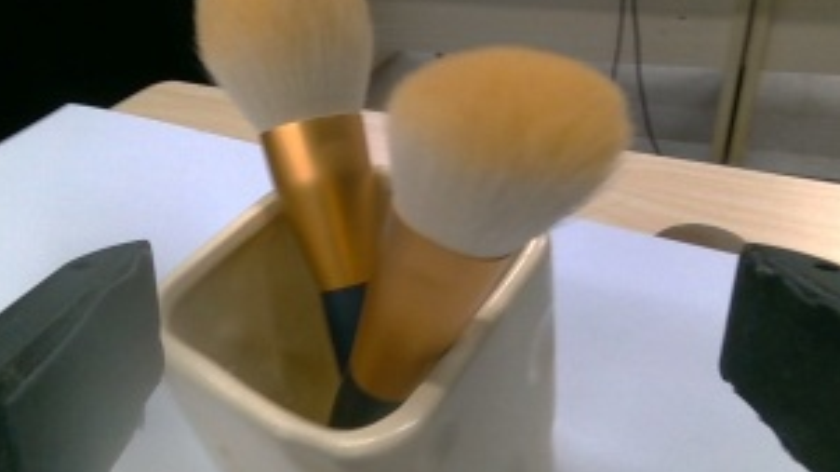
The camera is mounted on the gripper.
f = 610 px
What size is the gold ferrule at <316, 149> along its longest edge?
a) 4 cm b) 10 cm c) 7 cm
a) 4 cm
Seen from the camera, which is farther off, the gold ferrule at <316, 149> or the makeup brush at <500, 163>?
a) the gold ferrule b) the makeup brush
a) the gold ferrule
